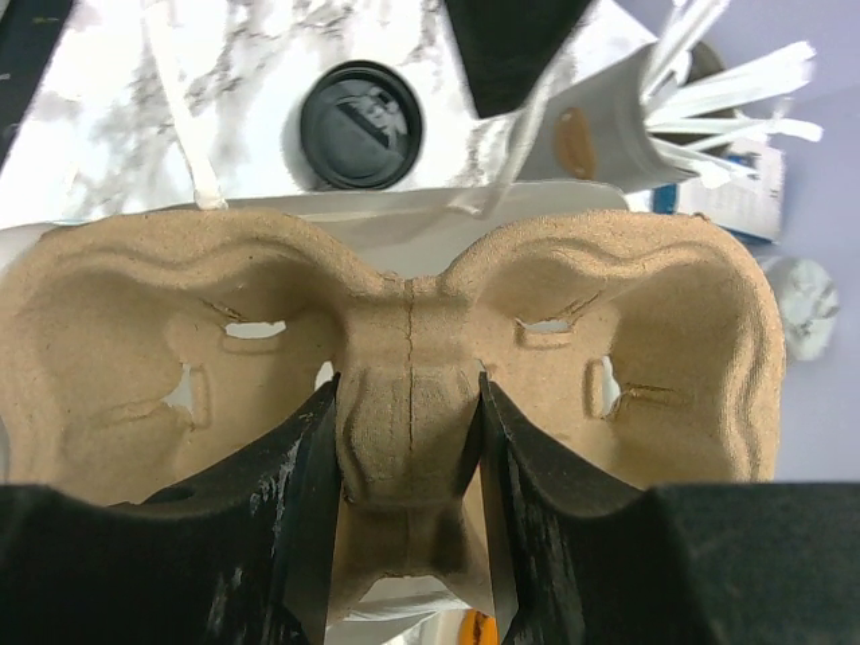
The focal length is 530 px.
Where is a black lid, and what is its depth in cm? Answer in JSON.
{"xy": [359, 128], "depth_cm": 39.7}
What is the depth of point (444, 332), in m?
0.125
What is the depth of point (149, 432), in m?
0.150
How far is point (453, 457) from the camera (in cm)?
12.3
